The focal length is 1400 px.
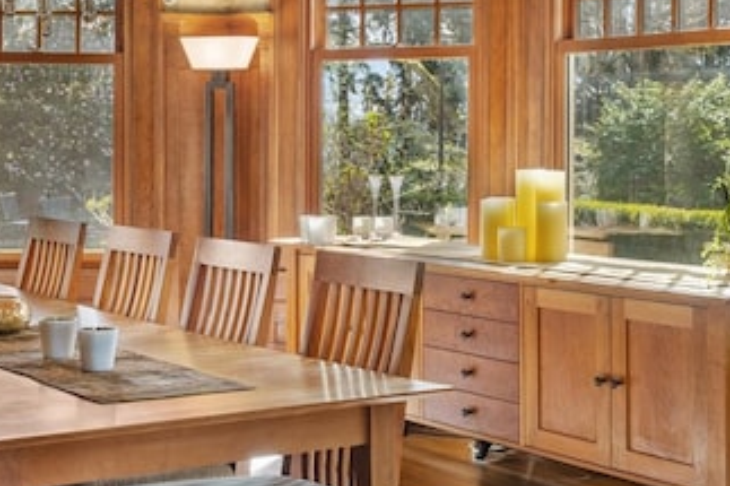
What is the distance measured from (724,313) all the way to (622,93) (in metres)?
1.63

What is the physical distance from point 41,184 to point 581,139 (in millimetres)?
2500

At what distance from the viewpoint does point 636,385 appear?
448 centimetres

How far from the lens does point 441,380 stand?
17.3 ft

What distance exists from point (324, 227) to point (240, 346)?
2.27 meters

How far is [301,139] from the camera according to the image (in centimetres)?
629

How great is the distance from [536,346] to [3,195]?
110 inches

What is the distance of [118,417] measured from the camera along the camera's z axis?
2.68m

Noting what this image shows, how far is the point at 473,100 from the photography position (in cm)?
590

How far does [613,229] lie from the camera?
5474 mm

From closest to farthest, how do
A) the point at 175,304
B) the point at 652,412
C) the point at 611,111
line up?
1. the point at 652,412
2. the point at 611,111
3. the point at 175,304

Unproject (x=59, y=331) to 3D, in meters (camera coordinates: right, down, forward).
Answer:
(-0.72, 0.21, 3.27)

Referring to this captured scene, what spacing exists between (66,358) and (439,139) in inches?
119

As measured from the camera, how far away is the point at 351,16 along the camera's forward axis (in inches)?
244

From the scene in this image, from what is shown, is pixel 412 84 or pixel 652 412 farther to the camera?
pixel 412 84

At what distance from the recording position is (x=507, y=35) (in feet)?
18.9

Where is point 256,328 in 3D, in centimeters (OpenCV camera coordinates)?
(-30, 24, 386)

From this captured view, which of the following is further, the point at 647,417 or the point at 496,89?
the point at 496,89

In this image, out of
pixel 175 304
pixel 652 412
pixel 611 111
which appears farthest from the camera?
pixel 175 304

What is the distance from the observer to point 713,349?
13.3ft

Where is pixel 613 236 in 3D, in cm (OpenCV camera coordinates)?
(96, -3, 548)

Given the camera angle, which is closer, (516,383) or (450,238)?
(516,383)

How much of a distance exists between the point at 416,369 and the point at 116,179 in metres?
1.89
